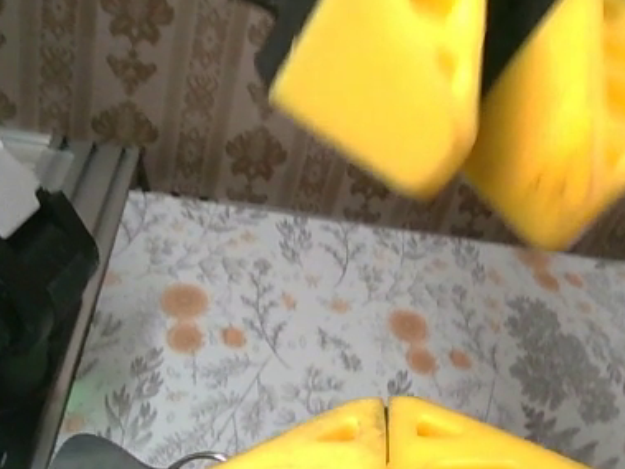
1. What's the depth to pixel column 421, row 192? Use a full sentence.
Pixel column 421, row 192 appears at a camera distance of 10.2 cm.
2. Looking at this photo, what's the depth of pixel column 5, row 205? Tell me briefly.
Pixel column 5, row 205 sits 36.2 cm from the camera.
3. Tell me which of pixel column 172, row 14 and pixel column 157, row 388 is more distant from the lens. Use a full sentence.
For pixel column 172, row 14 versus pixel column 157, row 388, the deeper object is pixel column 172, row 14.
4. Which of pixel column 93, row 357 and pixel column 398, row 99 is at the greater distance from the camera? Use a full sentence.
Seen from the camera, of pixel column 93, row 357 and pixel column 398, row 99 the further one is pixel column 93, row 357.
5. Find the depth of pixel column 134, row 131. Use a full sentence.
From the viewpoint of this photo, pixel column 134, row 131 is 70.5 cm away.
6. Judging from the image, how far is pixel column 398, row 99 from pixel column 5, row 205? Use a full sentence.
In the real scene, pixel column 398, row 99 and pixel column 5, row 205 are separated by 31.8 cm, point to point.
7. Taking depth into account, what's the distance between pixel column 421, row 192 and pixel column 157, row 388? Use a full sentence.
A straight line from pixel column 421, row 192 to pixel column 157, row 388 would be 43.0 cm long.
